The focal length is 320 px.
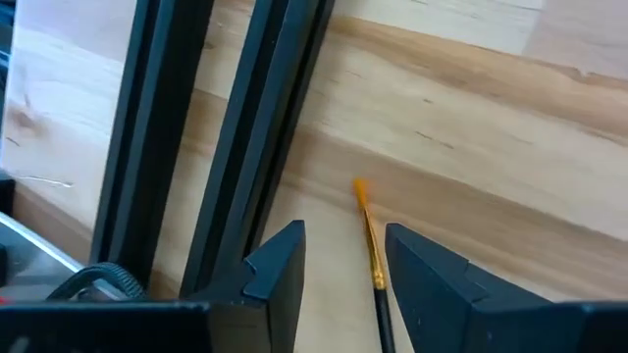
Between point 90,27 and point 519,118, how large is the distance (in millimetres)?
195

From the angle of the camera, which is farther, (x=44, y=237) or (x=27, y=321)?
(x=44, y=237)

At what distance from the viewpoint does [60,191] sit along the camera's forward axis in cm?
17.6

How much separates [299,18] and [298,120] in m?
0.036

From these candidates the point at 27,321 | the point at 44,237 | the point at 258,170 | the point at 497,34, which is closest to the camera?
the point at 27,321

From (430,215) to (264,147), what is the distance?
2.54 inches

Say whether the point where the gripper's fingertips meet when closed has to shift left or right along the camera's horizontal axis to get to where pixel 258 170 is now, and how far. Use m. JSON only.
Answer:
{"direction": "left", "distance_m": 0.032}

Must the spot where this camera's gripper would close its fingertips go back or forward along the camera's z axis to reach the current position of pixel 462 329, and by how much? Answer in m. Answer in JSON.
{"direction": "back", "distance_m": 0.050}

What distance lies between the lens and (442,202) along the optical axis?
10.8cm

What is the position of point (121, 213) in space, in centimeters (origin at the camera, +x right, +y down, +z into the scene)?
(-8.8, 1.5, 14.2)

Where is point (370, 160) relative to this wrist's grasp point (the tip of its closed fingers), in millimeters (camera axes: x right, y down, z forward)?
(9, -26, 6)

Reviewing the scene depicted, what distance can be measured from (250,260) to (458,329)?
0.153 feet

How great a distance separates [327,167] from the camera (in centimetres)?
12.2

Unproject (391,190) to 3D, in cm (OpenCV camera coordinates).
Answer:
(2.7, 0.4, 11.4)

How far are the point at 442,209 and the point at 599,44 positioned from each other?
0.065m

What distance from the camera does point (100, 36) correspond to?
0.511ft

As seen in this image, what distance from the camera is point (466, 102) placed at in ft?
0.338

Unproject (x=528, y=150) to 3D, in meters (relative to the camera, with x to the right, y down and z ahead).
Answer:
(0.066, -0.009, 0.098)

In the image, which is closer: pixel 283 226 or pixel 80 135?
pixel 283 226

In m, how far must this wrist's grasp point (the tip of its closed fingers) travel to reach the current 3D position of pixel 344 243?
0.014

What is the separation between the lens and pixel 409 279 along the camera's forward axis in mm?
84

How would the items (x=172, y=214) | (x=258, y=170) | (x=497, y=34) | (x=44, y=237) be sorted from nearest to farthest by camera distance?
(x=497, y=34)
(x=258, y=170)
(x=172, y=214)
(x=44, y=237)

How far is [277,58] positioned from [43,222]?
0.573ft

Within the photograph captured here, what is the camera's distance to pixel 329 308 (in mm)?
127

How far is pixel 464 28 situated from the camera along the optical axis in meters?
0.102

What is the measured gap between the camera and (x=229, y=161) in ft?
0.404
